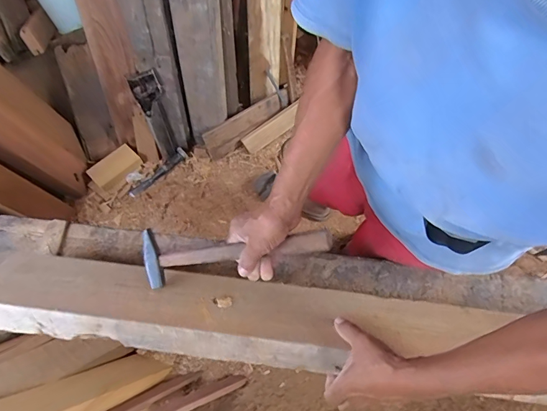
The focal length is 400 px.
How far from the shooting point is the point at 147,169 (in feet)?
4.429

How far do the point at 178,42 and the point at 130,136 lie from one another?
0.391m

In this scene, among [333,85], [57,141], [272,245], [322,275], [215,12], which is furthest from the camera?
[57,141]

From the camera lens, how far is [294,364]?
0.564 m

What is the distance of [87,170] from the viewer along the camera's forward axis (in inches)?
52.17

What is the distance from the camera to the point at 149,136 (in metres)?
1.323

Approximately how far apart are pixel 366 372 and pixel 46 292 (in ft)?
1.523

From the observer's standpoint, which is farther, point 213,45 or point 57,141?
point 57,141

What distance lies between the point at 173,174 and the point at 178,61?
0.376m

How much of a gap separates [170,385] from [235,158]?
737mm

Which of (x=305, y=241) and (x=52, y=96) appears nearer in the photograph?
(x=305, y=241)

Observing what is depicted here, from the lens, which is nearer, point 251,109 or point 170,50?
point 170,50

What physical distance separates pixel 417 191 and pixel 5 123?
109.3 cm

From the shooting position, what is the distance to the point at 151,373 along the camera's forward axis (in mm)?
1024

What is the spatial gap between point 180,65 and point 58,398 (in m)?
0.890

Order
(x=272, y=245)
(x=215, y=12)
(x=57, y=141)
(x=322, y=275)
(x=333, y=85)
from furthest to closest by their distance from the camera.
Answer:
(x=57, y=141)
(x=215, y=12)
(x=322, y=275)
(x=272, y=245)
(x=333, y=85)

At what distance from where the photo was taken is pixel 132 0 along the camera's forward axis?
1009 mm

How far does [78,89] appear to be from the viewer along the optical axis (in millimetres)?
1299

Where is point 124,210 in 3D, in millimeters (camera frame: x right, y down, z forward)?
(-487, 17, 1304)

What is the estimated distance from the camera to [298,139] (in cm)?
50.6

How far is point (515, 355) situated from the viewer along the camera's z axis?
41.0 centimetres

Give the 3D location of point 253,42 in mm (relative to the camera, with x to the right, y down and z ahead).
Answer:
(-62, -501, 1228)

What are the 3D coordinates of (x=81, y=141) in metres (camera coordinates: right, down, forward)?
(-0.643, -0.216, 1.336)
